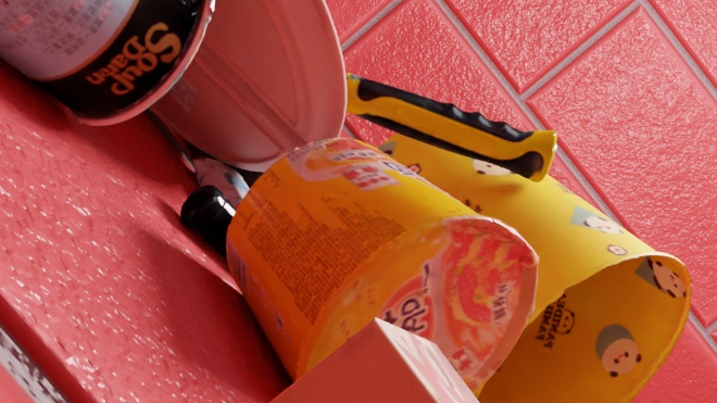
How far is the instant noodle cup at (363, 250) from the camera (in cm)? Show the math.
Endpoints: (227, 264), (538, 264)
Physical span ≈ 16.0 cm
Span in the image = 538 − 227 = 311 px
Focal length ≈ 1000 px
Distance = focal length × physical span ÷ span in the image = 1000 × 16.0 ÷ 311 = 51.4 cm
